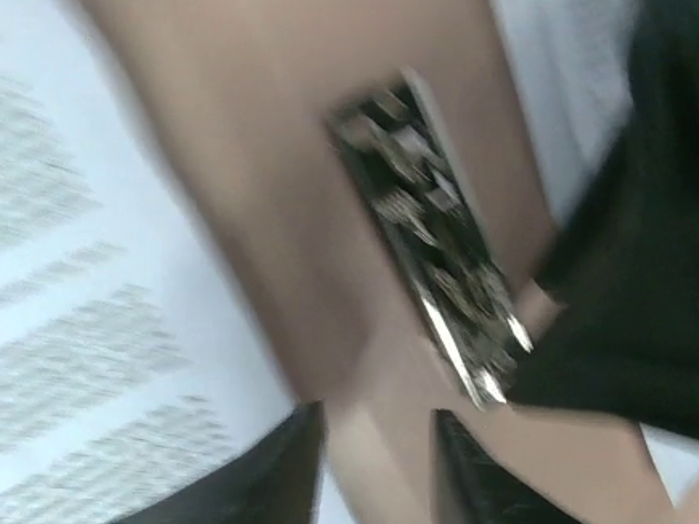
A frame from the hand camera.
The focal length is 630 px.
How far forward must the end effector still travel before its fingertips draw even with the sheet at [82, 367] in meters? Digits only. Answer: 0.022
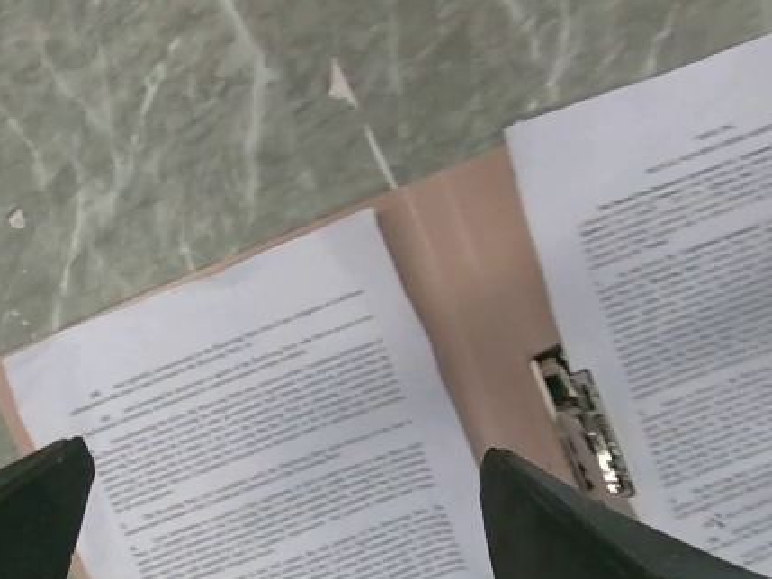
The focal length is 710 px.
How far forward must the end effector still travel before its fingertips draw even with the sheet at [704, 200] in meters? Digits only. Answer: 0.209
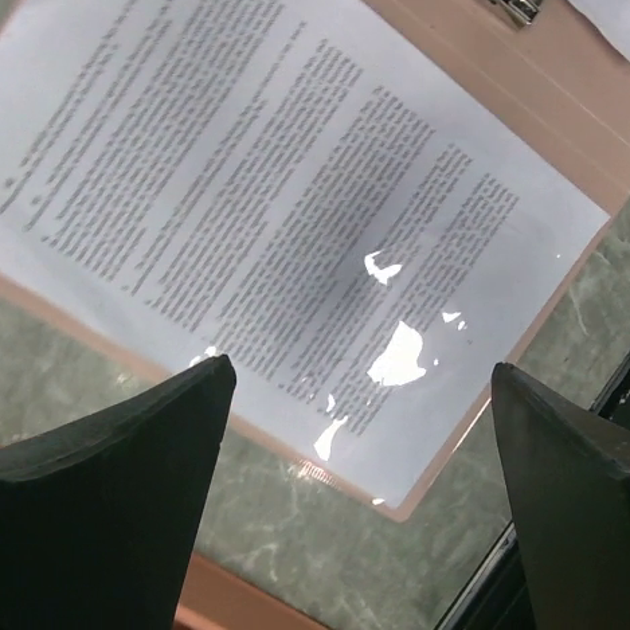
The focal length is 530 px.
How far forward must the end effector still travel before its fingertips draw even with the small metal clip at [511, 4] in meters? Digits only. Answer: 0.217
